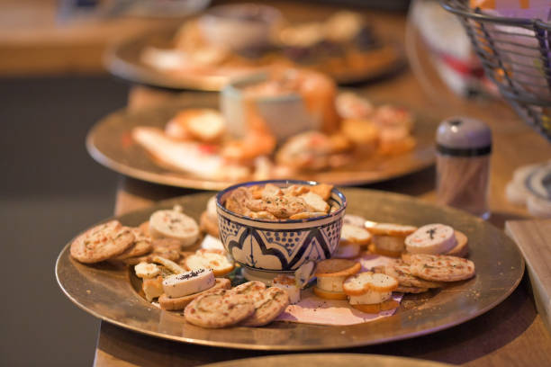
In terms of distance to the camera, which is greater: the round cracker at pixel <219, 309> or the blurred food plate at pixel <200, 172>?
1) the round cracker
2) the blurred food plate
-> 2
Which is at a greater distance from the camera, the brass serving tray at pixel <301, 336> or the point at <239, 108>?
1) the point at <239, 108>
2) the brass serving tray at pixel <301, 336>
-> 1
Is the blue and white ceramic bowl at pixel <279, 234> farther from the camera than the point at <204, 223>, or is it the other way around?
1) the blue and white ceramic bowl at pixel <279, 234>
2) the point at <204, 223>
-> 2
